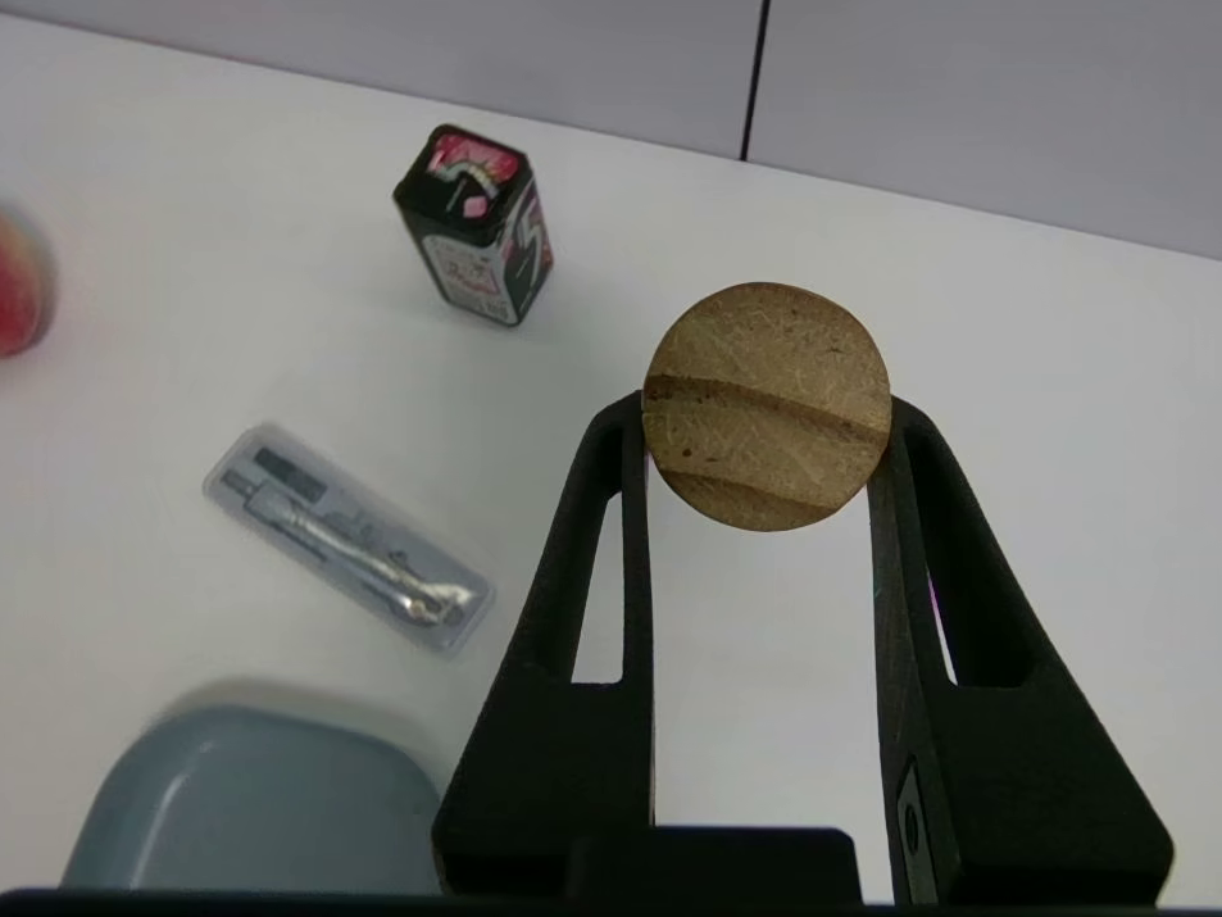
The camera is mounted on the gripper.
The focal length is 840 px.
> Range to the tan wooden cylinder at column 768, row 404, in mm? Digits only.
87
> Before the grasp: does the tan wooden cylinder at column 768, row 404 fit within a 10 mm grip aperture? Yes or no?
no
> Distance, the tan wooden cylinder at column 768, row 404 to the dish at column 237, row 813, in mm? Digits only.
320
